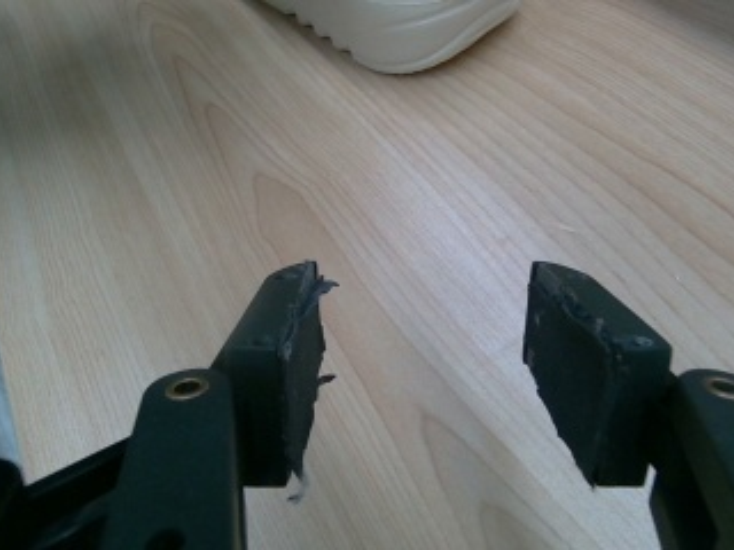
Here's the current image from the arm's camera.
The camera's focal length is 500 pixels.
Q: What is the depth value of the spot at pixel 696,221?
(1) 90 millimetres (2) 48 millimetres (3) 315 millimetres (4) 169 millimetres
A: (4) 169 millimetres
Q: Estimate depth: the spot at pixel 164,225.
(1) 349 millimetres (2) 895 millimetres (3) 218 millimetres (4) 559 millimetres
A: (3) 218 millimetres
Q: Let me know the depth of the spot at pixel 475,90.
(1) 147 millimetres (2) 218 millimetres (3) 322 millimetres (4) 100 millimetres
A: (2) 218 millimetres
Q: From where this photo was taken, how far away is the spot at pixel 285,411?
(1) 74 millimetres (2) 18 millimetres (3) 37 millimetres
A: (1) 74 millimetres
Q: Check whether the spot at pixel 248,296 lies at a greater depth than the spot at pixel 542,422.
(1) Yes (2) No
A: (1) Yes
Q: Where along the depth axis is the spot at pixel 108,129, counting from the camera?
(1) 58 millimetres (2) 256 millimetres (3) 122 millimetres (4) 536 millimetres
A: (2) 256 millimetres
